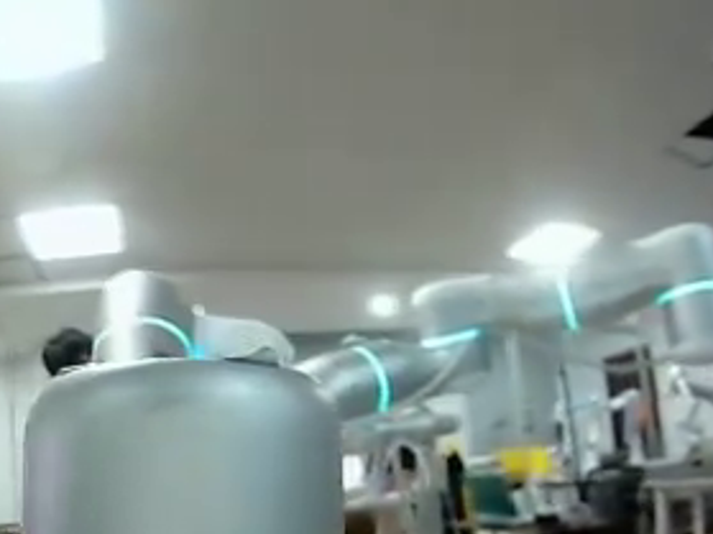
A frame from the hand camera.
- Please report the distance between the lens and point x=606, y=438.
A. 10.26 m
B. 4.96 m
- B
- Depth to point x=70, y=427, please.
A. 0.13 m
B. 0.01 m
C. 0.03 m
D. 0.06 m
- D
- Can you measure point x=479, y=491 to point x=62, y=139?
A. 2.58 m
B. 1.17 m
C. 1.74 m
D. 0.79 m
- A
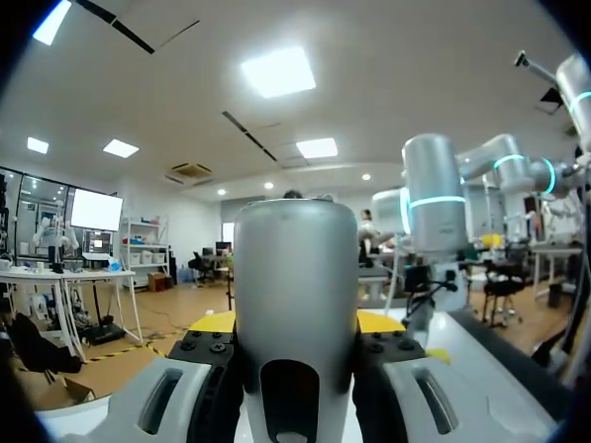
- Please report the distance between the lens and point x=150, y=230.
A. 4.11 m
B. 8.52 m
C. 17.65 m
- A
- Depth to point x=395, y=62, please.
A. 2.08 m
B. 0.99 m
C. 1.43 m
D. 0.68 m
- C
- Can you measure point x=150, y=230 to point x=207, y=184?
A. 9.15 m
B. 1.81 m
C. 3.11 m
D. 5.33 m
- B
